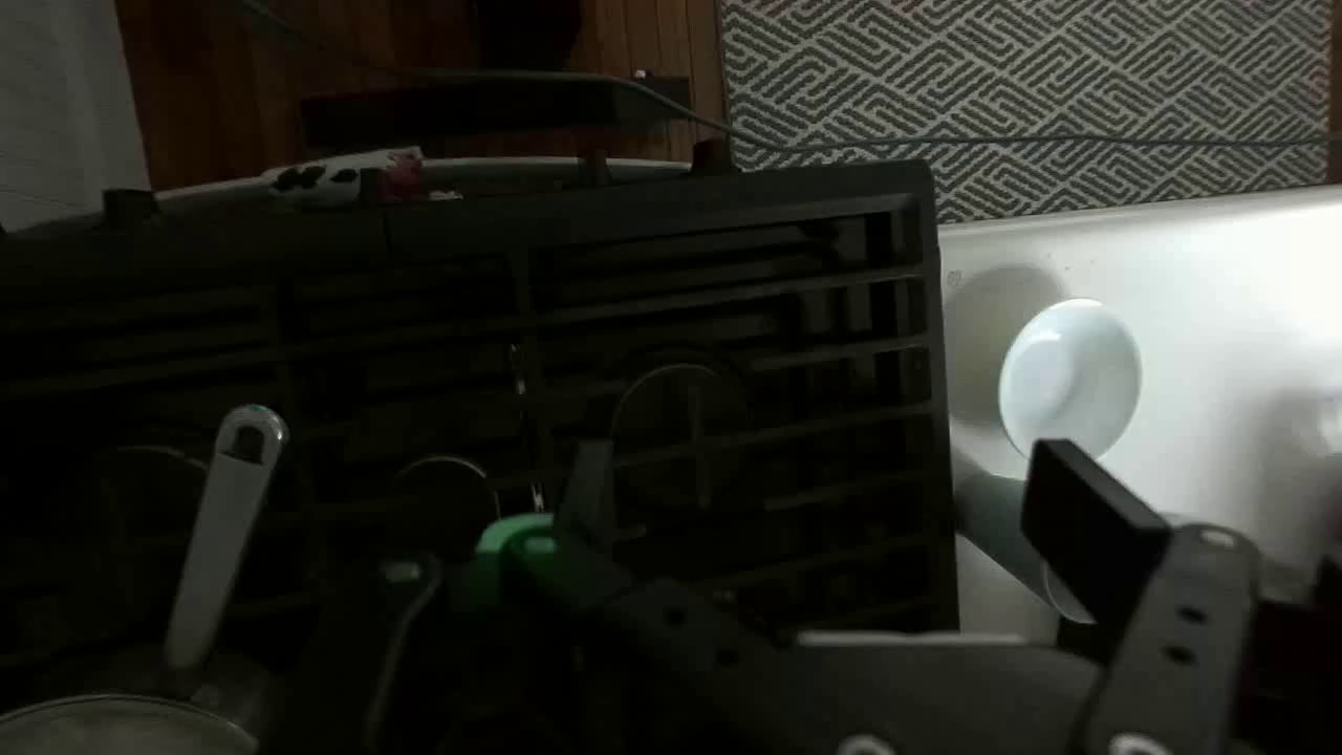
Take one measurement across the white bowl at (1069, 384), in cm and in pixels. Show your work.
Actual size ≈ 11.6 cm
Opposite edges: (999, 377), (1141, 379)
Size in pixels = √((1141 - 999)² + (379 - 377)²) = 142 px
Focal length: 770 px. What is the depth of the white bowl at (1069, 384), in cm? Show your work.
Distance from the camera = focal length × actual size / size in pixels = 770 × 11.6 / 142 = 62.9 cm
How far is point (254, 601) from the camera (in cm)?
48.2
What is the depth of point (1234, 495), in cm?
69.7
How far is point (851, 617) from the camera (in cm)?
57.7
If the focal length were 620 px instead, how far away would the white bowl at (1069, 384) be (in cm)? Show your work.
Distance from the camera = focal length × actual size / size in pixels = 620 × 11.6 / 142 = 50.6 cm
